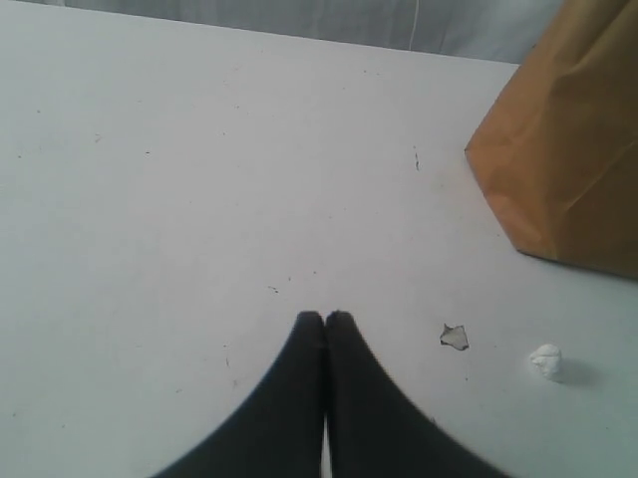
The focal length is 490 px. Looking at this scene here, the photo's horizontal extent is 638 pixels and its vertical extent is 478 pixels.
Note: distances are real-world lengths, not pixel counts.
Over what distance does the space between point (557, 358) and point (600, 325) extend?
74 mm

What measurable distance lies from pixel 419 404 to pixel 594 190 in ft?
0.70

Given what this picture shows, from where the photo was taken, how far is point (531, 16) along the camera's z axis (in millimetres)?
717

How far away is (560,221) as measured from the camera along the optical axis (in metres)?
0.40

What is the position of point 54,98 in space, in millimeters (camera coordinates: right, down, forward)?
(-287, -129, 539)

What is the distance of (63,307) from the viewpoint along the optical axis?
35.4cm

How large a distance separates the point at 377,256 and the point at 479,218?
0.379 feet

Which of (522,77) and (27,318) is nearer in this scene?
(27,318)

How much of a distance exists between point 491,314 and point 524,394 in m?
0.07

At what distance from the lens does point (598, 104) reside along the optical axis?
360 millimetres

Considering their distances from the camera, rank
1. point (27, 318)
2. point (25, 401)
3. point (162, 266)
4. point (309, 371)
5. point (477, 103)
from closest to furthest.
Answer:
point (309, 371), point (25, 401), point (27, 318), point (162, 266), point (477, 103)

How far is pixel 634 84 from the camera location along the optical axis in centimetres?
33.9

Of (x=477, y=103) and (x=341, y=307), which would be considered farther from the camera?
(x=477, y=103)

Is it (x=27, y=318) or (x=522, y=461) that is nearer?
(x=522, y=461)

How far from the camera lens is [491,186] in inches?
18.44

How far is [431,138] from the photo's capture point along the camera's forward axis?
21.39 inches

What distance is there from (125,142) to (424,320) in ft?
1.11

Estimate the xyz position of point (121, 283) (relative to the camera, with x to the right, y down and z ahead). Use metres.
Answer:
(-0.149, 0.051, 0.373)

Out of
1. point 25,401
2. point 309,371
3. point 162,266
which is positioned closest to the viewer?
point 309,371

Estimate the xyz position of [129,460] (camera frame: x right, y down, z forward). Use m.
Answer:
(-0.109, 0.141, 0.285)

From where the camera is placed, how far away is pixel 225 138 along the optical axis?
1.688 feet

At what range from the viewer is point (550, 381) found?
0.35 m

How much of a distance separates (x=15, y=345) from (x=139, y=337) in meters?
0.08
